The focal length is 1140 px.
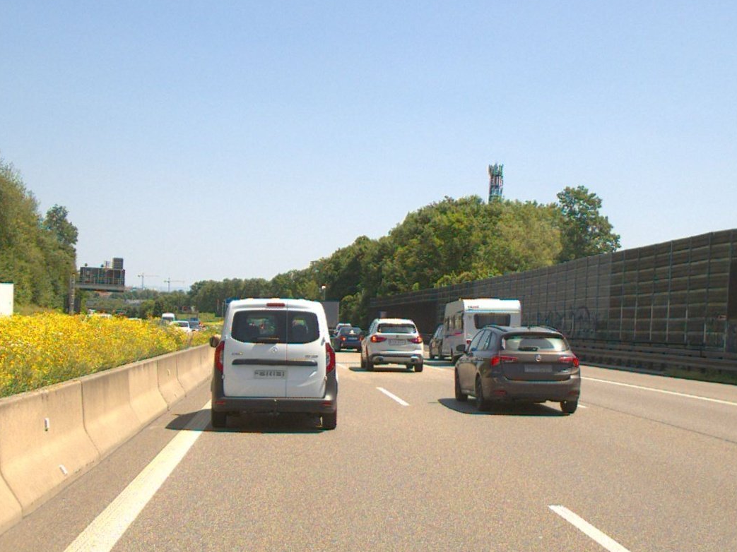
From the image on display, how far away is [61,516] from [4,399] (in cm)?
112

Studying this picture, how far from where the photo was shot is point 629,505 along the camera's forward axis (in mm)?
9819

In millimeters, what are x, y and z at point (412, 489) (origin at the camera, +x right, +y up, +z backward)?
(399, -1876, -10462)

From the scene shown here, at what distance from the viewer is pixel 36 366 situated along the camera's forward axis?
32.4ft

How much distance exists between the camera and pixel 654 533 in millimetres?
8510

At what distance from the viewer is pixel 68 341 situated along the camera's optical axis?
1398 cm

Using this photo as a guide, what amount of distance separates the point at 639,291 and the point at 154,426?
122 feet

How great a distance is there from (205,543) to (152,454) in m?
5.14

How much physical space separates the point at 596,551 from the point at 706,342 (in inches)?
1415

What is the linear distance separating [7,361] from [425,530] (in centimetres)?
378

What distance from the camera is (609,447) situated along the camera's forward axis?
48.0ft

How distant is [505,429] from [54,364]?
7.95 metres

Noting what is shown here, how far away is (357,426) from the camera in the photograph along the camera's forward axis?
16886 mm

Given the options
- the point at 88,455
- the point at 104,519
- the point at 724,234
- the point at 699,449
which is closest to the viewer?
the point at 104,519

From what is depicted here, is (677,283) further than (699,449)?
Yes

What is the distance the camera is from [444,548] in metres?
7.82

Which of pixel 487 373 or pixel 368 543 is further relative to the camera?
pixel 487 373

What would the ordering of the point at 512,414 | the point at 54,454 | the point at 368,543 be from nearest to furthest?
the point at 368,543
the point at 54,454
the point at 512,414

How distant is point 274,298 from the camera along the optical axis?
51.6ft

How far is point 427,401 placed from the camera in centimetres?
2267

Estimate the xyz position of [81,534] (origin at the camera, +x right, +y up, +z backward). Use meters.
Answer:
(-2.03, -1.74, -7.94)

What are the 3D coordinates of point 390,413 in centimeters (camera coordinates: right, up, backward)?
(37, -224, -1948)

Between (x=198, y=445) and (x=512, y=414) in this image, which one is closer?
(x=198, y=445)
